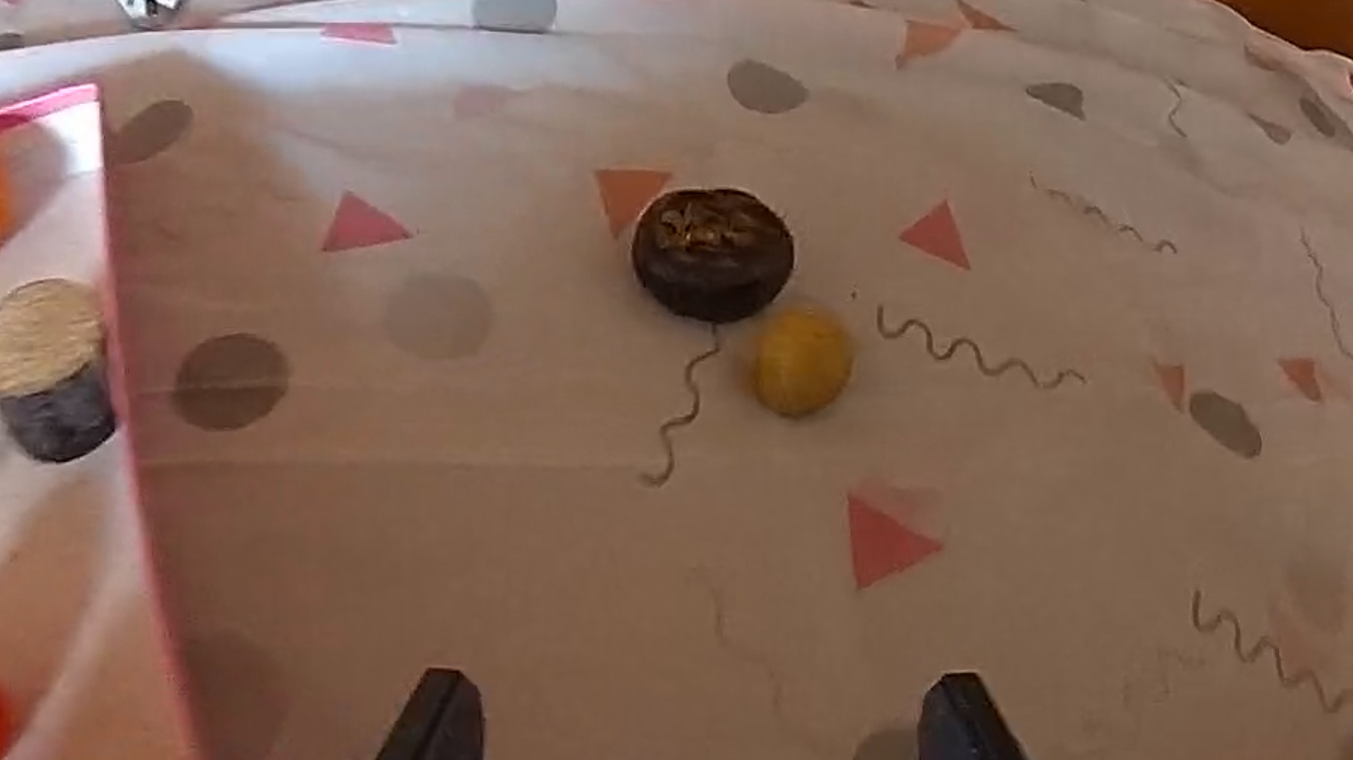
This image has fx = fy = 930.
Operator: Rotate the picture 90 degrees clockwise: which edge, bottom or top, is the pink-rimmed tray @ (59, 563) now closer to? Format: JSON
Robot: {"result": "top"}
Operator: Which side of the frame, right or left, is free of the pink-rimmed tray @ (59, 563)? Format: JSON
Robot: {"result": "right"}
